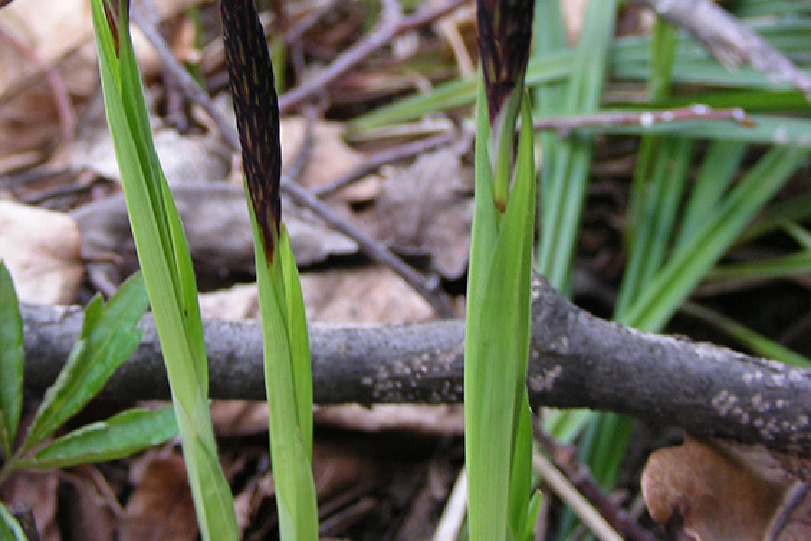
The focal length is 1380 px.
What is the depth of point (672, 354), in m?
0.124
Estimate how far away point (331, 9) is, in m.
0.236
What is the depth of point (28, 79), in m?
0.203
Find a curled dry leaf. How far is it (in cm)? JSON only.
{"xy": [19, 249], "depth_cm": 16.2}
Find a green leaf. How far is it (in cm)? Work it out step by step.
Location: (5, 356)
Opposite edges: (0, 264), (9, 455)
Size in pixels = sqrt((9 - 0)**2 + (455 - 264)**2) = 191 px
Physical size ~ 1.7 cm
Distance from the camera = focal length * physical size / size in pixels = 1380 * 1.7 / 191 = 12.3 cm
